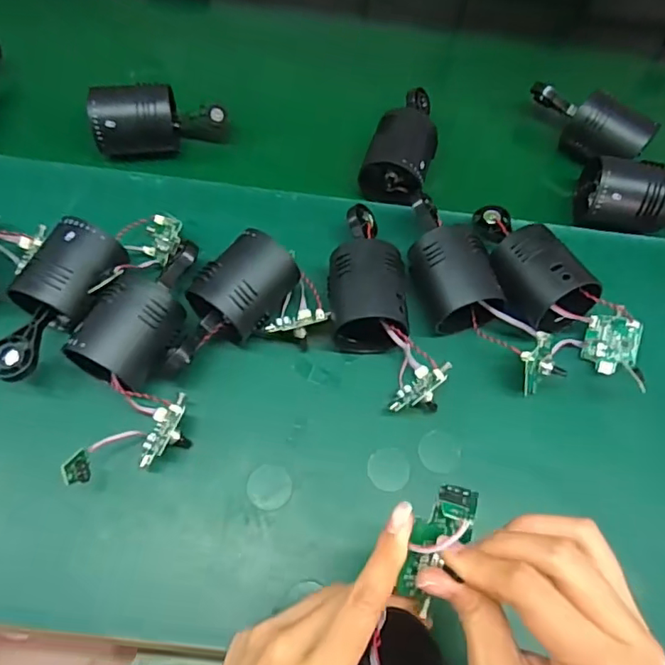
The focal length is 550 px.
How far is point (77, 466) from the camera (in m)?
0.332
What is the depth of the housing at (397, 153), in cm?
48.1
